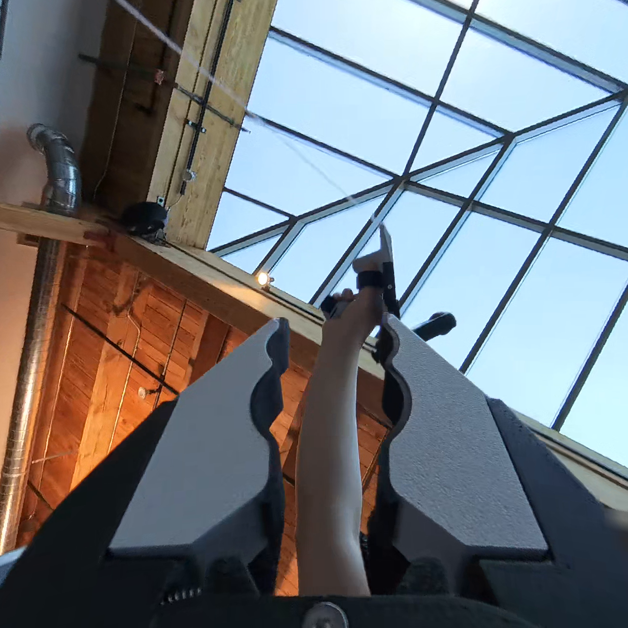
distance from camera to the spot at pixel (397,53):
179.2 in
distance camera to the spot at pixel (553,9):
171.2 in
viewer distance to the spot at pixel (240,388):
3.9 in
sensor-to-spot at pixel (580,496) distance:
2.5 in
lens-to-spot at pixel (567,307) distance:
137.0 in
the spot at pixel (579,521) camera range:
2.4 in
distance from camera to the spot at pixel (390,306):
21.5 in
